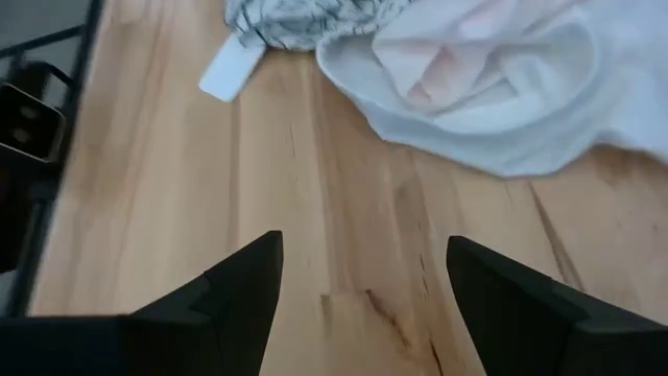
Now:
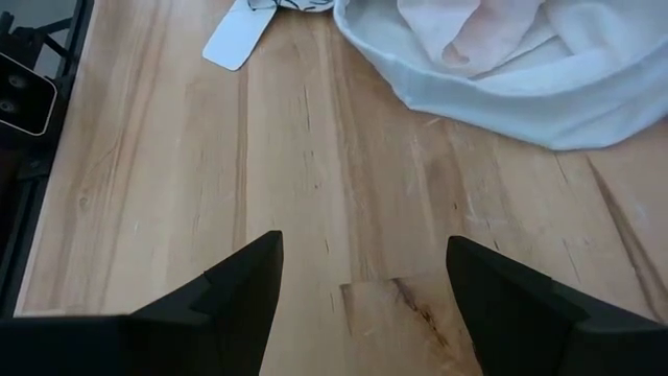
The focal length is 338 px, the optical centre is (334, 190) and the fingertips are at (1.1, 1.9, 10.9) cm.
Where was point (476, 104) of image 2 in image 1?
[438, 139]
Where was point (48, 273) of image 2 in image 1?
[60, 279]
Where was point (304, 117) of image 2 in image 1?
[289, 145]
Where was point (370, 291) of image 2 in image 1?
[346, 302]
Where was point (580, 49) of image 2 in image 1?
[522, 91]
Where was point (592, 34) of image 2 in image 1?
[531, 79]
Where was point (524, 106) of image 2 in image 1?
[476, 140]
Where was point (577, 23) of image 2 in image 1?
[520, 69]
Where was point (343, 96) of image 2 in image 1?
[324, 125]
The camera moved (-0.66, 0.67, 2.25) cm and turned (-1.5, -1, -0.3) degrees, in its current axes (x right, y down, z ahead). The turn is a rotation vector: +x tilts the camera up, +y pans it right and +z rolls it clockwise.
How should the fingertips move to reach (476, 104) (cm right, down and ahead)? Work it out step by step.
Match in image 1: (438, 139)
Lens distortion: small
Corrected for the turn = (438, 139) rotated by (1.5, 1, 0.3) degrees = (445, 130)
Shift in x = 445 - 476 = -31 px
Pixels from centre = 445 - 334 = 111 px
Depth = (focal length * move right - pixels from centre * move ahead) / shift = (338 * (-0.66) - 111 * 2.25) / (-31) = (-223.08 - 249.75) / (-31) = -472.83 / (-31) = 15.3 cm
Right of the camera = (x - centre x) * depth / focal length = (476 - 334) * 15.3 / 338 = 6.4 cm
Down from the camera = (y - centre y) * depth / focal length = (104 - 190) * 15.3 / 338 = -3.9 cm
From the fingertips = (right, down, depth) - fingertips = (6.4, -3.9, 15.3) - (1.1, 1.9, 10.9) = (5.3, -5.8, 4.4) cm
Would closing now pinch that exact spot? no
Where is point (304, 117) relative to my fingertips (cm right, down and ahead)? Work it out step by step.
Match in image 1: (289, 145)
Lens distortion: small
Corrected for the turn = (289, 145) rotated by (1.5, 1, 0.3) degrees = (295, 136)
Shift in y = 136 - 117 = 19 px
Pixels from centre = 136 - 190 = -54 px
Depth = (focal length * move down - pixels from centre * move ahead) / shift = (338 * 0.67 - (-54) * 2.25) / 19 = (226.46 - (-121.5)) / 19 = 347.96 / 19 = 18.3 cm
Right of the camera = (x - centre x) * depth / focal length = (304 - 334) * 18.3 / 338 = -1.6 cm
Down from the camera = (y - centre y) * depth / focal length = (117 - 190) * 18.3 / 338 = -4.0 cm
From the fingertips = (right, down, depth) - fingertips = (-1.6, -4.0, 18.3) - (1.1, 1.9, 10.9) = (-2.7, -5.9, 7.4) cm
Would closing now pinch that exact spot? no
